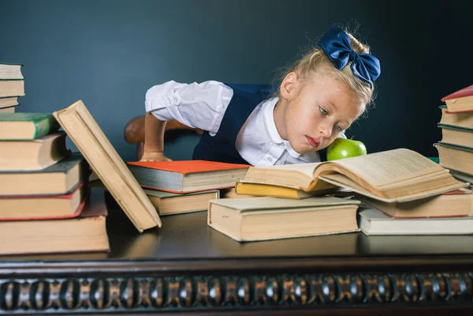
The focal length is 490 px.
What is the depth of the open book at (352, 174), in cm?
73.5
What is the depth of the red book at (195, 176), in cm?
85.6
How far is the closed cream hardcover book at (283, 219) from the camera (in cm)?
68.5
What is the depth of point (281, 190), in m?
0.783
